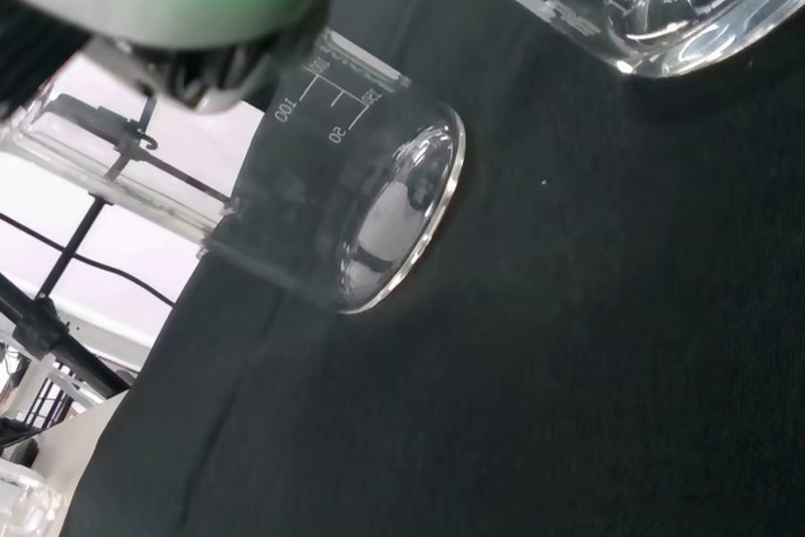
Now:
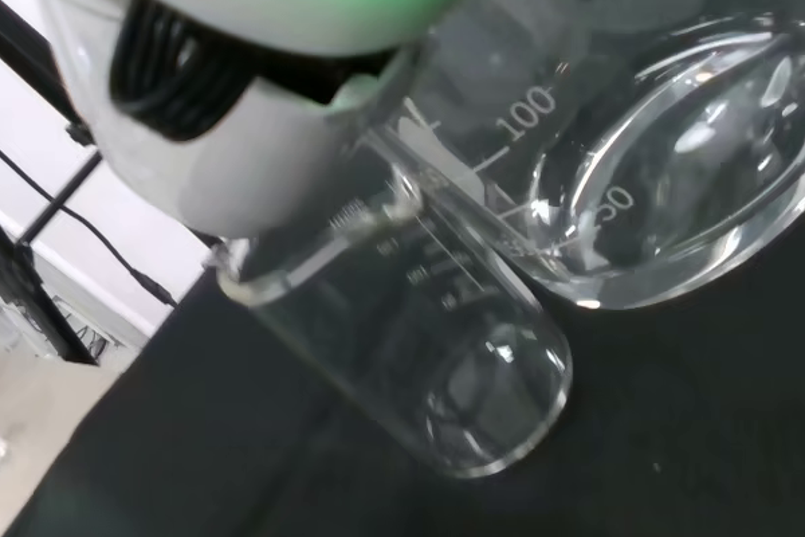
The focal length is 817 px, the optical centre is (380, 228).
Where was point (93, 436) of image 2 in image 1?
[109, 451]
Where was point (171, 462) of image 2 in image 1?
[158, 440]
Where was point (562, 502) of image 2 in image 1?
[455, 274]
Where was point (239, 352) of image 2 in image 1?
[214, 312]
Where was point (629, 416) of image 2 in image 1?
[516, 149]
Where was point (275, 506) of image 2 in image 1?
[226, 432]
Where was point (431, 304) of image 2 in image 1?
[307, 135]
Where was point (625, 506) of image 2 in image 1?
[512, 240]
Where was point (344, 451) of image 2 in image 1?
[280, 347]
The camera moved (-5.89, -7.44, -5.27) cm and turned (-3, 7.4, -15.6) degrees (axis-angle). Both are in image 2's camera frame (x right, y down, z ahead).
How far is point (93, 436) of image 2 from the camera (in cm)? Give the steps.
Same point in image 1: (109, 451)
Lens distortion: small
With the camera's turn undone = (109, 451) rotated by (3, -7.4, 15.6) degrees = (-57, 318)
Disparity in x = -57 − 93 = -150 px
Pixels from centre = -57 − 380 = -437 px
Depth = (focal length × move right − pixels from centre × move ahead) / disparity = (817 × (-5.89) − (-437) × (-5.27)) / (-150) = (-4812.13 − 2302.99) / (-150) = -7115.12 / (-150) = 47.4 cm
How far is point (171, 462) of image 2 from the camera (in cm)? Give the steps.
Same point in image 1: (158, 440)
Lens distortion: small
With the camera's turn undone = (158, 440) rotated by (3, -7.4, 15.6) degrees = (-2, 320)
Disparity in x = -2 − 171 = -173 px
Pixels from centre = -2 − 380 = -382 px
Depth = (focal length × move right − pixels from centre × move ahead) / disparity = (817 × (-5.89) − (-382) × (-5.27)) / (-173) = (-4812.13 − 2013.14) / (-173) = -6825.27 / (-173) = 39.5 cm
